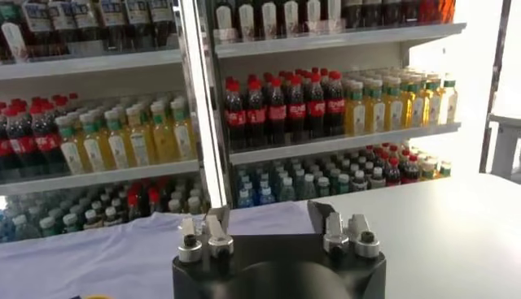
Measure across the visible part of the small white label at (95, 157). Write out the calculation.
Actual span ~ 11.1 cm
Opposite edges: (89, 139), (100, 171)
Apparent span = sqrt((100 - 89)**2 + (171 - 139)**2) = 34 px
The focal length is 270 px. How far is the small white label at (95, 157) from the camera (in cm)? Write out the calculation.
Depth = focal length * actual span / apparent span = 270 * 11.1 / 34 = 88.1 cm
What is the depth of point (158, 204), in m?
0.960
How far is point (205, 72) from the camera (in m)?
0.763
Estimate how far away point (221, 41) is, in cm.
86.2
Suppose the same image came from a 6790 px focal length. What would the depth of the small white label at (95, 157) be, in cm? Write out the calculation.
Depth = focal length * actual span / apparent span = 6790 * 11.1 / 34 = 2216.7 cm
